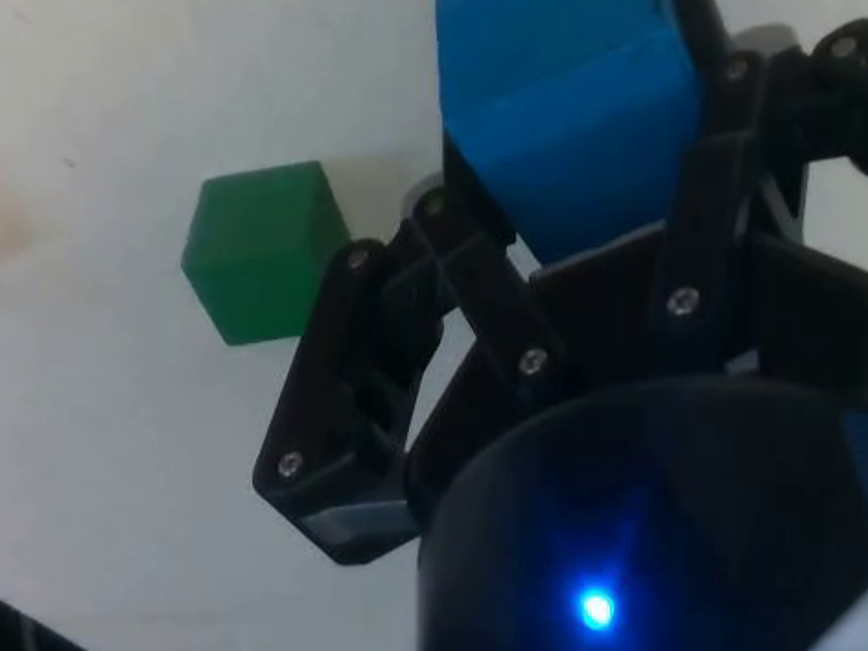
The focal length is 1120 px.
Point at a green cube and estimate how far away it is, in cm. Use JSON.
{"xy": [269, 225], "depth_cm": 42.8}
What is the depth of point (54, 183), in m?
0.463
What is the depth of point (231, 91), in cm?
42.9
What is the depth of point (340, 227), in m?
0.462
